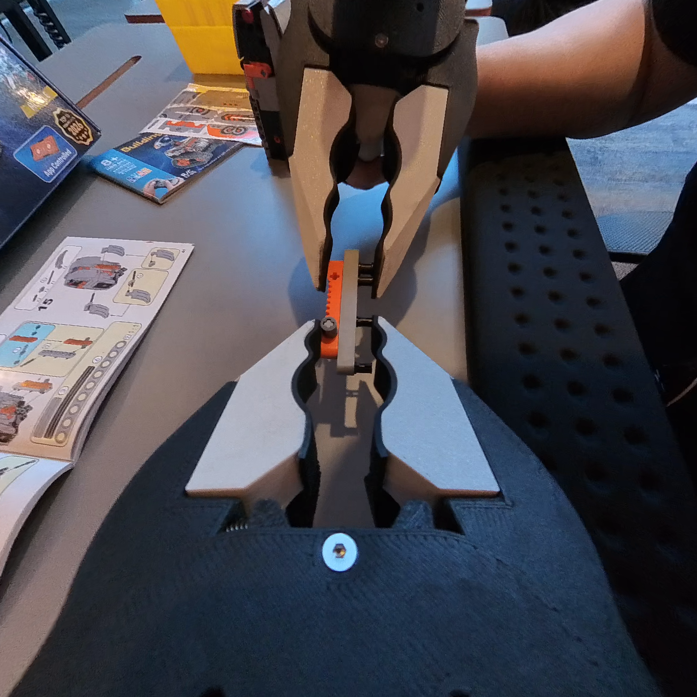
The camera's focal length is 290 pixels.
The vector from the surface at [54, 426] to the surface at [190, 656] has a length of 20.7 cm.
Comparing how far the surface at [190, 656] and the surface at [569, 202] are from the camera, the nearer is the surface at [190, 656].
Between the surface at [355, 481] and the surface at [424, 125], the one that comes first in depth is the surface at [424, 125].
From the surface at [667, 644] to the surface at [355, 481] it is 13.6 cm.
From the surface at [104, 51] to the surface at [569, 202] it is 75.9 cm.
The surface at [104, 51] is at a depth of 50.0 cm.
